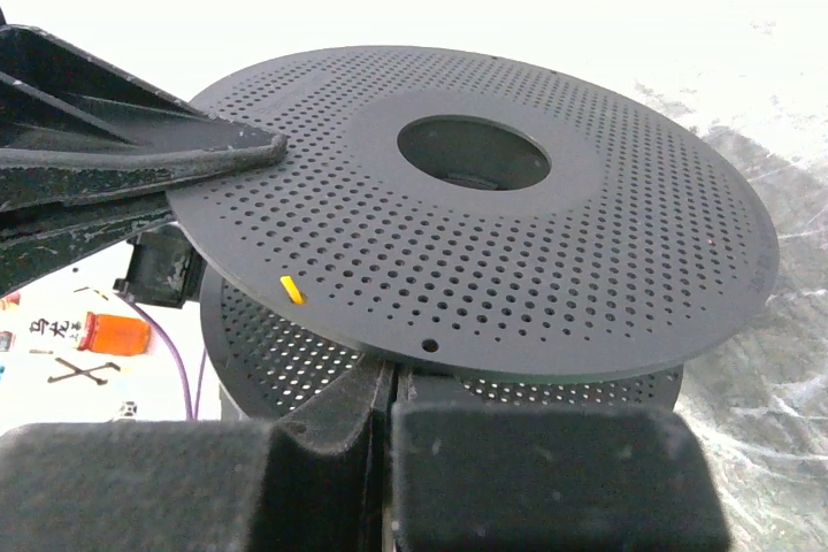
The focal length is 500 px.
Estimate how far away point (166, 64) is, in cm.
66.6
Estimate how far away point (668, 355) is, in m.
0.111
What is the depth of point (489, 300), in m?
0.116
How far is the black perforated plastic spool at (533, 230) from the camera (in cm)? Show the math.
Actual size ≈ 13.9 cm
Opposite edges: (278, 166), (769, 289)
Size in pixels = √((769 - 278)² + (289 - 166)²) = 506 px
Distance = focal length · actual size / size in pixels = 500 · 13.9 / 506 = 13.7 cm
